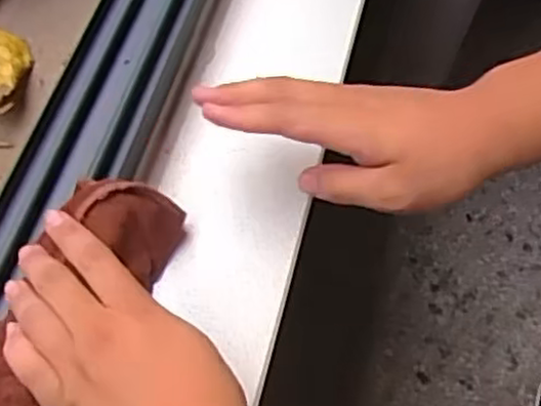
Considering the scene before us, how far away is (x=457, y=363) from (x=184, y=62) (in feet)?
3.292

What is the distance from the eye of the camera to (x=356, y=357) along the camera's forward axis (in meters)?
1.350

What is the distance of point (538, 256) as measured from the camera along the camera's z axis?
58.25 inches

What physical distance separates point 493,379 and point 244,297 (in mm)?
1049

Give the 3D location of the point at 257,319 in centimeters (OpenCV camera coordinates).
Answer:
(-0.8, 6.9, 43.0)

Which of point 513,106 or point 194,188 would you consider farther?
point 194,188

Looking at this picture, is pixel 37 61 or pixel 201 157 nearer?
pixel 201 157

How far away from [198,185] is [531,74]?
0.210 meters

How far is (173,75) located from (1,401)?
10.93 inches

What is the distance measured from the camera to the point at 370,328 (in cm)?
138.2

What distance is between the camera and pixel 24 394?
343 millimetres

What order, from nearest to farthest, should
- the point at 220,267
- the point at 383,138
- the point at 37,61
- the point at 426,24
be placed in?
the point at 383,138
the point at 220,267
the point at 37,61
the point at 426,24

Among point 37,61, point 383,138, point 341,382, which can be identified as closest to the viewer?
point 383,138

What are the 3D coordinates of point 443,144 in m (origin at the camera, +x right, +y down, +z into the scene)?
(0.091, -0.031, 0.395)

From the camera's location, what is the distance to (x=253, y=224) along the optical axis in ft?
1.539

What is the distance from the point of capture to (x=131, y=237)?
41.2cm

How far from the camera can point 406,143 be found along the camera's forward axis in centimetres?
39.6

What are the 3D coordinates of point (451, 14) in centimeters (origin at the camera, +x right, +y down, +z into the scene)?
(24.3, -25.3, 102.2)

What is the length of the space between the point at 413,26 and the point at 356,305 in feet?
1.877

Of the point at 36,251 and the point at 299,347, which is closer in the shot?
the point at 36,251

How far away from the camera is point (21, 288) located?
0.392 metres

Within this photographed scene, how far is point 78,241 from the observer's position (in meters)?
0.384

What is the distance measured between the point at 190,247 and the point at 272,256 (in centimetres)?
5.1
